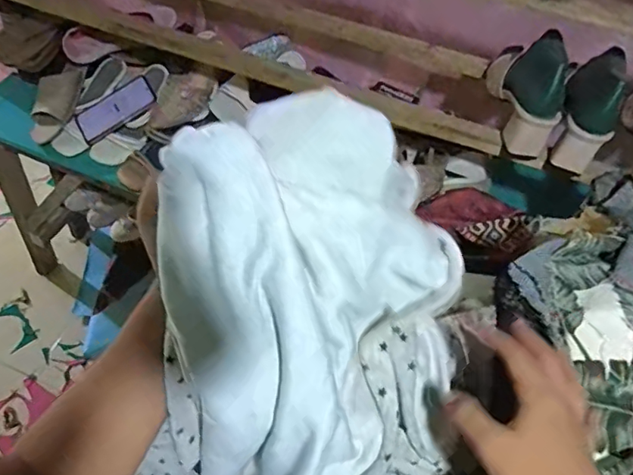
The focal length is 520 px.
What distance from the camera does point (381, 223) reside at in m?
0.275

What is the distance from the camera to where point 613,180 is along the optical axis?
2.521 feet

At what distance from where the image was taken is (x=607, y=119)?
732 millimetres

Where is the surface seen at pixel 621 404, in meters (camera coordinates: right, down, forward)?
(0.247, 0.138, 0.449)

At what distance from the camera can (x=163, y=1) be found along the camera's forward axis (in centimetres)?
104.8

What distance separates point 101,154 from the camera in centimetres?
104.8

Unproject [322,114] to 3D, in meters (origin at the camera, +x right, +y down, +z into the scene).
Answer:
(0.002, -0.061, 0.268)

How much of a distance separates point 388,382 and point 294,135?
0.193 meters

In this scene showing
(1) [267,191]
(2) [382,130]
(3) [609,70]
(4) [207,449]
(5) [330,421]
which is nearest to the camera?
(1) [267,191]

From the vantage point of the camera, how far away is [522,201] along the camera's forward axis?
1.093 m

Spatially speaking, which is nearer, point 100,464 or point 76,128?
point 100,464

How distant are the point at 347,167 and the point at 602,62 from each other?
2.093 ft

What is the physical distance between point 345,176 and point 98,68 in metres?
0.966

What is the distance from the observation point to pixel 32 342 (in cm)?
141.6

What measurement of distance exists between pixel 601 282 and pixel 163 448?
43.5 cm

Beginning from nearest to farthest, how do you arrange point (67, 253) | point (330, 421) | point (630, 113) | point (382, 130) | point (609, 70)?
point (382, 130)
point (330, 421)
point (609, 70)
point (630, 113)
point (67, 253)

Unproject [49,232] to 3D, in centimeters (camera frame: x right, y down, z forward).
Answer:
(-74.4, -1.4, 137.3)

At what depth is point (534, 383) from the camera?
0.350 metres

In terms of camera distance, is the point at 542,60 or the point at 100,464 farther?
the point at 542,60

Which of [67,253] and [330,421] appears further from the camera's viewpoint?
[67,253]

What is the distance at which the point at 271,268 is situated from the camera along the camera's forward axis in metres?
0.251

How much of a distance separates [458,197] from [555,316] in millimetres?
422

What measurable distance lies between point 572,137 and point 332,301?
0.618 metres
